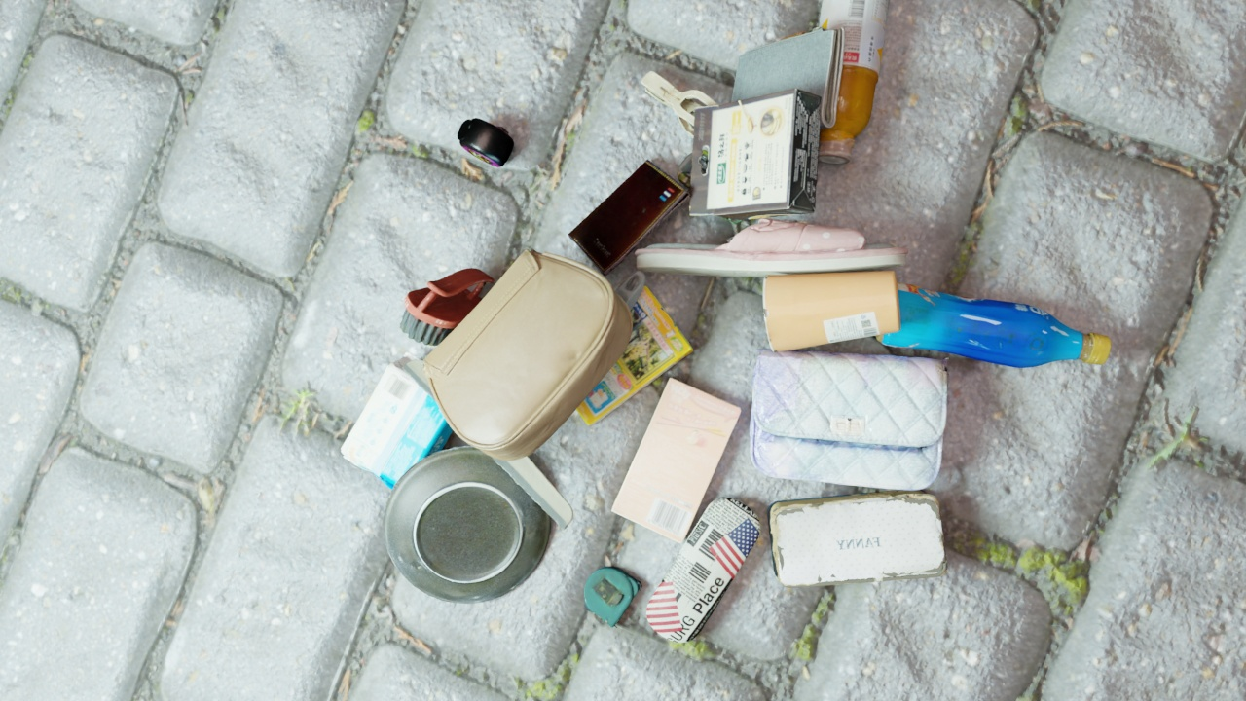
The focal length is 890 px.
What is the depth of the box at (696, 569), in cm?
93.8
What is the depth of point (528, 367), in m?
0.82
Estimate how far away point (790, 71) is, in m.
0.90
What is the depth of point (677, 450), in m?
0.94
